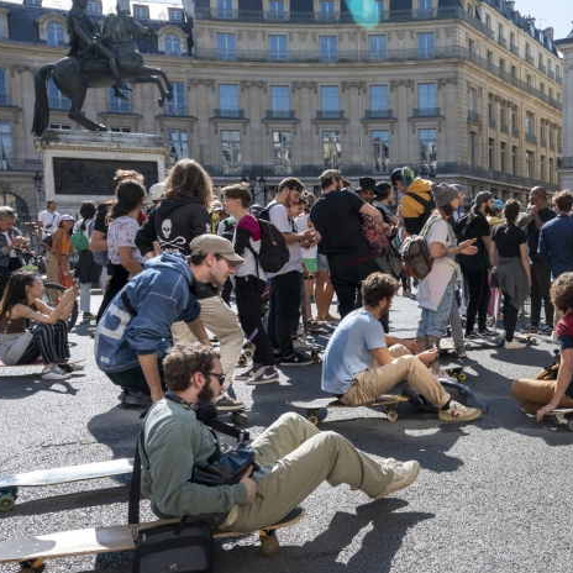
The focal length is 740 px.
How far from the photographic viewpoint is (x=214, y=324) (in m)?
6.40

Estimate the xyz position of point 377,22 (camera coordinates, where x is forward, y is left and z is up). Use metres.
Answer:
(56.45, -6.81, 19.70)

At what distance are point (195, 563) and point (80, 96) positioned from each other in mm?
16957

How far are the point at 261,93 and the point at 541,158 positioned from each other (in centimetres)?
3102

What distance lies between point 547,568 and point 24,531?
9.06ft

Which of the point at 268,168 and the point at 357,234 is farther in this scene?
the point at 268,168

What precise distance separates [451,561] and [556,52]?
3283 inches

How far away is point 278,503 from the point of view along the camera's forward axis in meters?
3.64

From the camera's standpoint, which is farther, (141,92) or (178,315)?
(141,92)

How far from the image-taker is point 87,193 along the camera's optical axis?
18.6 m

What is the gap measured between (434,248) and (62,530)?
4.96 metres

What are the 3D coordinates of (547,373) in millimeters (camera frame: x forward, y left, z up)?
(6167, -2197, -732)

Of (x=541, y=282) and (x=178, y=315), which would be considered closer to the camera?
(x=178, y=315)

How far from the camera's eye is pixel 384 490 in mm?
4165

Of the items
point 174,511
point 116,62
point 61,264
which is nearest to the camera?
point 174,511

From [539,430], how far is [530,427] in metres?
0.09

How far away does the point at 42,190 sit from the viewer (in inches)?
2013

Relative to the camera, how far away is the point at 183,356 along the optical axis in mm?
3554

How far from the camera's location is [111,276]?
25.9 ft

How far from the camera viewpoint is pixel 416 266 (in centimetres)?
764

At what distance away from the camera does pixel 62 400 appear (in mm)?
7402

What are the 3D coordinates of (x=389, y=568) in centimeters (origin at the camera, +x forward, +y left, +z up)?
(349, -49, -135)

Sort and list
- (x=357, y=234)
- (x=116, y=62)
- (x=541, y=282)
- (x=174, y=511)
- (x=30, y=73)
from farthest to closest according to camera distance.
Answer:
1. (x=30, y=73)
2. (x=116, y=62)
3. (x=541, y=282)
4. (x=357, y=234)
5. (x=174, y=511)
